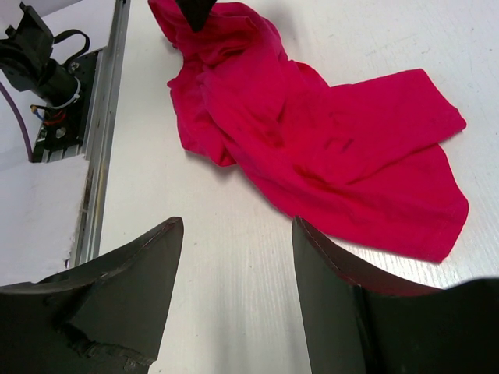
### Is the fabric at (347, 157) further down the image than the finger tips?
No.

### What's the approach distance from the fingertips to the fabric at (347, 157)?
15.7 centimeters.

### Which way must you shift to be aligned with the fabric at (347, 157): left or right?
Right.

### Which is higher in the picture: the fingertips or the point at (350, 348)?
The fingertips.

